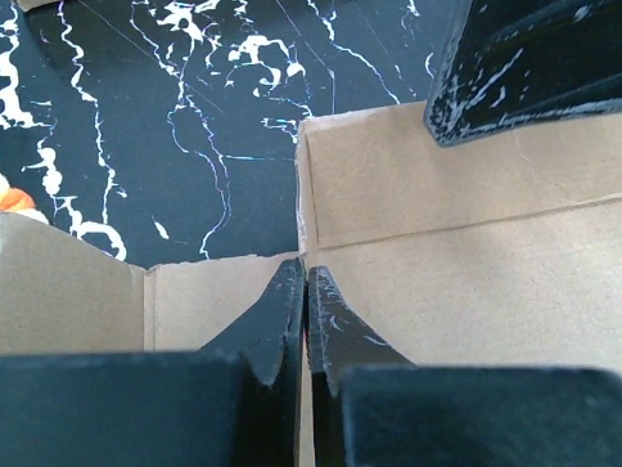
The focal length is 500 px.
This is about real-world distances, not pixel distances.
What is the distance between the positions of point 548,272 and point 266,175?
0.401 ft

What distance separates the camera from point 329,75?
251 mm

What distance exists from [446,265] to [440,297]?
1.3 centimetres

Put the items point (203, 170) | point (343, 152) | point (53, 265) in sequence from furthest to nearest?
point (203, 170) → point (343, 152) → point (53, 265)

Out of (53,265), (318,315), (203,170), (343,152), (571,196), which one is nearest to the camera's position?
(318,315)

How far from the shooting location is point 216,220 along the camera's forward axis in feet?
0.696

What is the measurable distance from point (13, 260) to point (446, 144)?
12.6 cm

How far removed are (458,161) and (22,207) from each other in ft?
0.575

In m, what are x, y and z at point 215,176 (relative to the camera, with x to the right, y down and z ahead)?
(-0.043, -0.025, 0.224)

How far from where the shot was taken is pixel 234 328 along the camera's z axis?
0.315ft

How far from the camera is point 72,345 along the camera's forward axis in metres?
0.148

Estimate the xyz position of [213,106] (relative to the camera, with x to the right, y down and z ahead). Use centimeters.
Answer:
(-4.8, -6.3, 24.4)

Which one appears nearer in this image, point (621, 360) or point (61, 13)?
point (621, 360)

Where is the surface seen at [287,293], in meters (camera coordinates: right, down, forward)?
(-0.005, 0.014, 0.116)

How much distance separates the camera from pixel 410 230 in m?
0.200

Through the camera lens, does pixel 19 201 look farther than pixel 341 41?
No

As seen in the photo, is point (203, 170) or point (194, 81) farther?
point (194, 81)

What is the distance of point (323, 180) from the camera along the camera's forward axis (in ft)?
0.586

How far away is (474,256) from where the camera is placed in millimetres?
196

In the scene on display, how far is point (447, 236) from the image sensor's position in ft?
0.656

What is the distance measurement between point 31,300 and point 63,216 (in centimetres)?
8.7

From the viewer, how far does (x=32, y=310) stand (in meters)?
0.139

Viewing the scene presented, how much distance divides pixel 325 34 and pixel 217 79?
0.064 m
